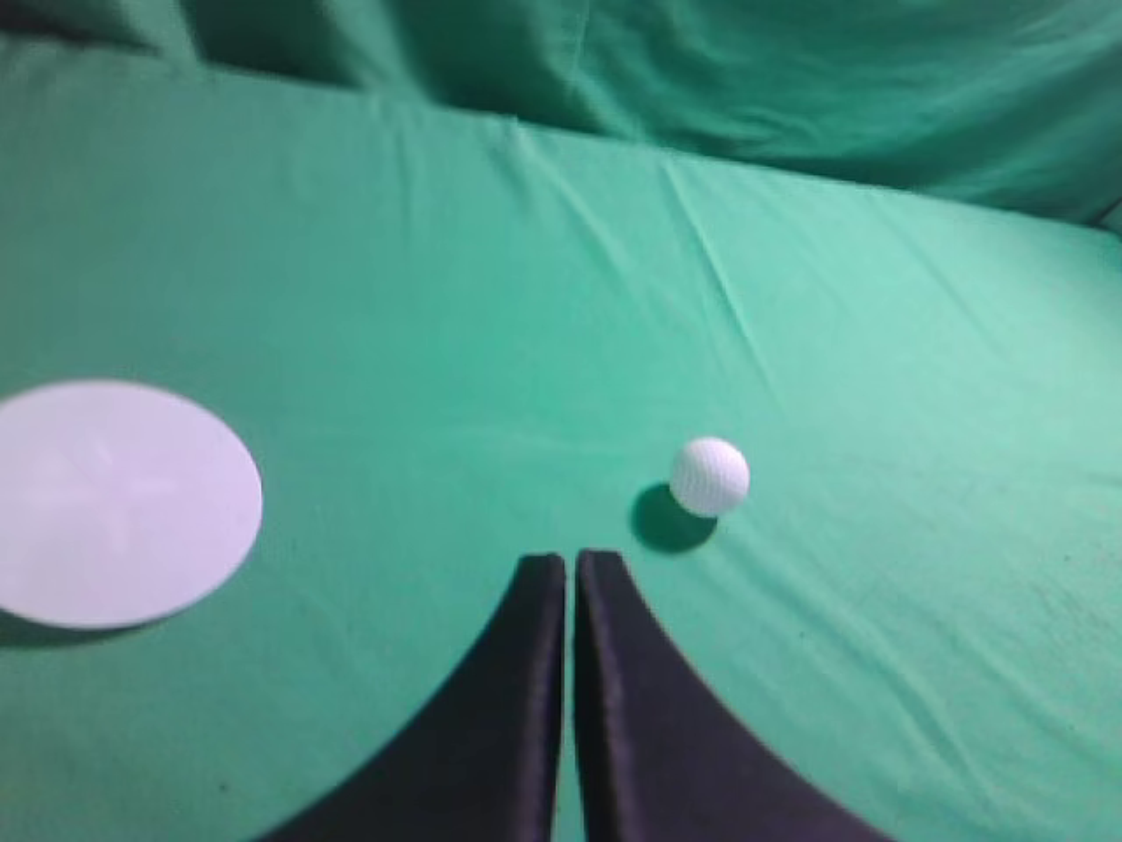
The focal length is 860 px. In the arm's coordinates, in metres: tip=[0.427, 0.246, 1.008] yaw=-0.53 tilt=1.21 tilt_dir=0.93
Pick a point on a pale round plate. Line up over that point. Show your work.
Pale round plate: at (130, 492)
Where the gripper would land: below the picture
Gap right in the picture ≈ -0.123 m
Gap up in the picture ≈ 0.165 m
Picture right, in the arm's axes = (cos(yaw), sin(yaw)) = (cos(-0.53), sin(-0.53)) = (0.863, -0.506)
Picture up, in the arm's axes = (-sin(yaw), cos(yaw)) = (0.506, 0.863)
Move = gap right · picture right + gap up · picture up = -0.123 · (0.863, -0.506) + 0.165 · (0.506, 0.863) = (-0.023, 0.205) m
New position = tip + move = (0.427, 0.246) + (-0.023, 0.205) = (0.404, 0.451) m
Distance to move = √((-0.023)² + 0.205²) = 0.206 m
Lined up before moving (within 0.02 m)? 0.206 ≥ 0.02, so no
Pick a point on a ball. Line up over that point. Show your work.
Ball: at (710, 474)
Where the gripper would land: below the picture
Gap right in the picture ≈ 0.128 m
Gap up in the picture ≈ 0.217 m
Picture right, in the arm's axes = (cos(yaw), sin(yaw)) = (cos(-0.53), sin(-0.53)) = (0.863, -0.506)
Picture up, in the arm's axes = (-sin(yaw), cos(yaw)) = (0.506, 0.863)
Move = gap right · picture right + gap up · picture up = 0.128 · (0.863, -0.506) + 0.217 · (0.506, 0.863) = (0.220, 0.123) m
New position = tip + move = (0.427, 0.246) + (0.220, 0.123) = (0.647, 0.369) m
Distance to move = √(0.220² + 0.123²) = 0.252 m
Lined up before moving (within 0.02 m)? 0.252 ≥ 0.02, so no
